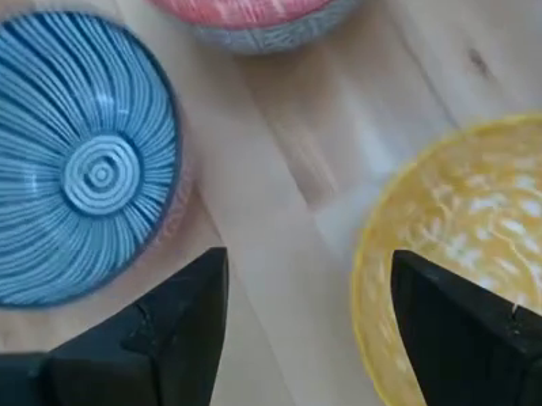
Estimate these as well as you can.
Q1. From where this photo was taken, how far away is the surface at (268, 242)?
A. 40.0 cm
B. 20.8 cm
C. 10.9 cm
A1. B

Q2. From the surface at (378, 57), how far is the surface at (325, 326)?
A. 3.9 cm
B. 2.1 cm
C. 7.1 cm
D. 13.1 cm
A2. D

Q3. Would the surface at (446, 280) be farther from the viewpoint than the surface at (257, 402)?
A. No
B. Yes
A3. A

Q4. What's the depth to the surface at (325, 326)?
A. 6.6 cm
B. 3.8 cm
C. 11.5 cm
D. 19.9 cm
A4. D

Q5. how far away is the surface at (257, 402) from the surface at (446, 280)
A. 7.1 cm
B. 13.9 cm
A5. B

